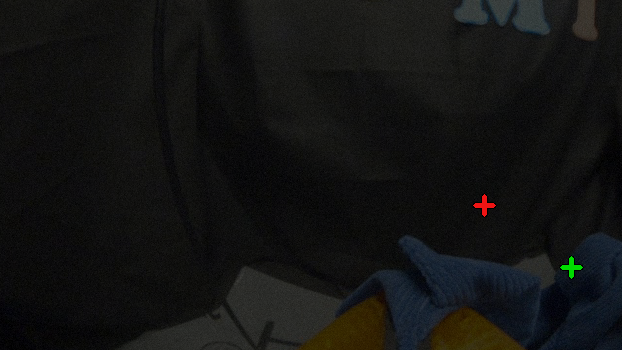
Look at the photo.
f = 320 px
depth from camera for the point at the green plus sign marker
About 0.145 m.
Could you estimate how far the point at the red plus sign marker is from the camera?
About 0.960 m.
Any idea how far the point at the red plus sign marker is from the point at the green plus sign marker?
About 0.920 m.
